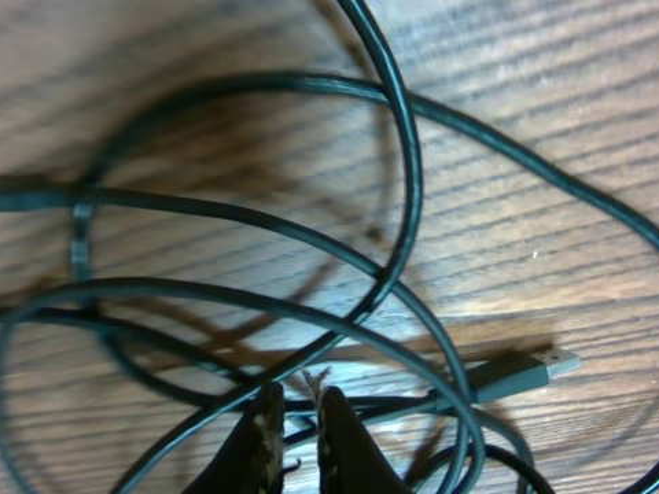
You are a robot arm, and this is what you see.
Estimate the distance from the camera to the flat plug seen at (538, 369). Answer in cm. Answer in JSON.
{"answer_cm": 15.0}
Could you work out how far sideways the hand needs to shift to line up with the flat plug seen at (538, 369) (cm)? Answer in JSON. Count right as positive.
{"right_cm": 8.0}
